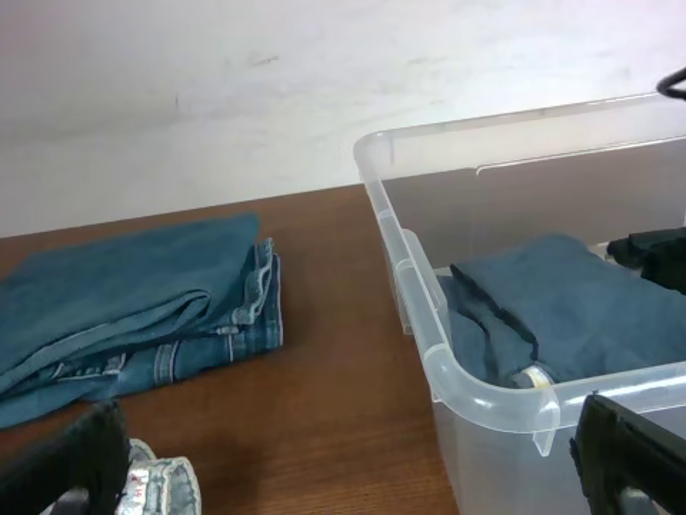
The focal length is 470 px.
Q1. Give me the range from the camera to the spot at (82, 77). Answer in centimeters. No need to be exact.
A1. 55

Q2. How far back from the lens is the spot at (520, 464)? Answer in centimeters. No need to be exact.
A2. 18

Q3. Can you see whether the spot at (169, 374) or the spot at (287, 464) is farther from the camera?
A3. spot at (169, 374)

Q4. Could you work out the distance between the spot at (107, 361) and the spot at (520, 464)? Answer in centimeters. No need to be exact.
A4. 29

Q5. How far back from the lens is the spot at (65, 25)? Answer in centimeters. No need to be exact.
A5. 53

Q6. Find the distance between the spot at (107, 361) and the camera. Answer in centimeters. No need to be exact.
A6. 33

